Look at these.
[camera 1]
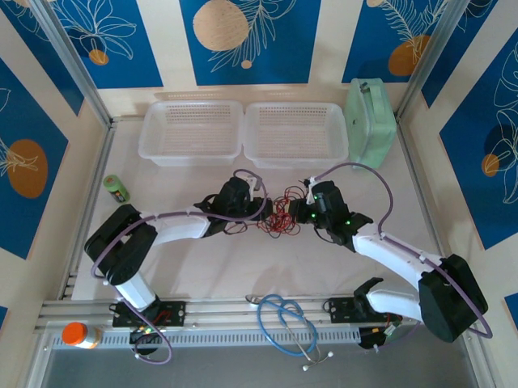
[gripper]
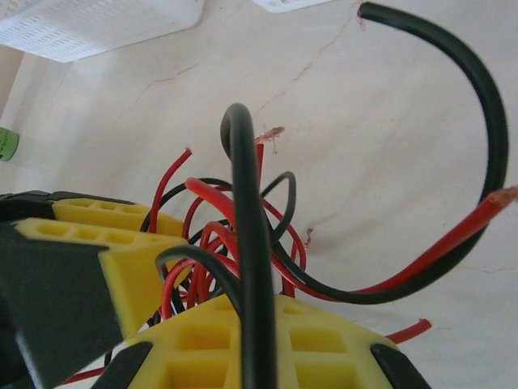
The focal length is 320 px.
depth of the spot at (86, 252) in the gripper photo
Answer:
104 millimeters.
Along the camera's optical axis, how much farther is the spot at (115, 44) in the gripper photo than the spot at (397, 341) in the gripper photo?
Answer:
217 millimeters.
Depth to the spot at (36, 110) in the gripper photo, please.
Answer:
489 millimeters.
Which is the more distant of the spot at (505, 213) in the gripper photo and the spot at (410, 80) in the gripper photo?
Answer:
The spot at (410, 80) in the gripper photo.
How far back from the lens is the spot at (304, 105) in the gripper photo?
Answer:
232 millimeters.
